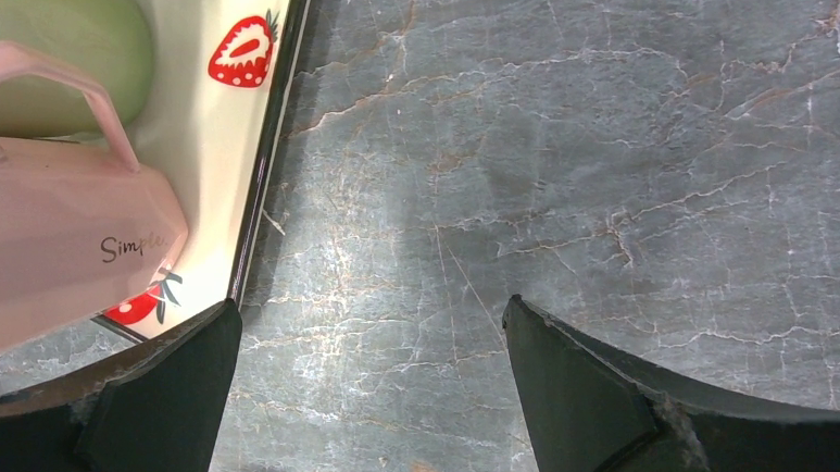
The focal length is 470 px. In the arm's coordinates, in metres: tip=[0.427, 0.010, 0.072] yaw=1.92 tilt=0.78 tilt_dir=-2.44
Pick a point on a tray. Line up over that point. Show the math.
Tray: pixel (212, 158)
Where the gripper would land: (418, 273)
Offset right in the image ≈ -0.104 m
Offset up in the image ≈ 0.052 m
Image right, in the arm's axes = (cos(yaw), sin(yaw)) = (cos(1.92), sin(1.92)) = (-0.342, 0.940)
Image up, in the arm's axes = (-sin(yaw), cos(yaw)) = (-0.940, -0.342)
Move = offset right × image right + offset up × image up = -0.104 × (-0.342, 0.940) + 0.052 × (-0.940, -0.342) = (-0.013, -0.116) m
New position = tip + move = (0.427, 0.010) + (-0.013, -0.116) = (0.414, -0.106) m
Distance to move = √((-0.013)² + (-0.116)²) = 0.117 m
Lined up already (within 0.02 m)? 0.117 ≥ 0.02, so no
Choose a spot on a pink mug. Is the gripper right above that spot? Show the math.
Pink mug: pixel (38, 235)
Where the gripper would land: (418, 273)
Offset right in the image ≈ -0.110 m
Offset up in the image ≈ 0.023 m
Image right, in the arm's axes = (cos(yaw), sin(yaw)) = (cos(1.92), sin(1.92)) = (-0.342, 0.940)
Image up, in the arm's axes = (-sin(yaw), cos(yaw)) = (-0.940, -0.342)
Move = offset right × image right + offset up × image up = -0.110 × (-0.342, 0.940) + 0.023 × (-0.940, -0.342) = (0.016, -0.111) m
New position = tip + move = (0.427, 0.010) + (0.016, -0.111) = (0.443, -0.101) m
Distance to move = √(0.016² + (-0.111)²) = 0.112 m
Lined up (within 0.02 m)? 0.112 ≥ 0.02, so no
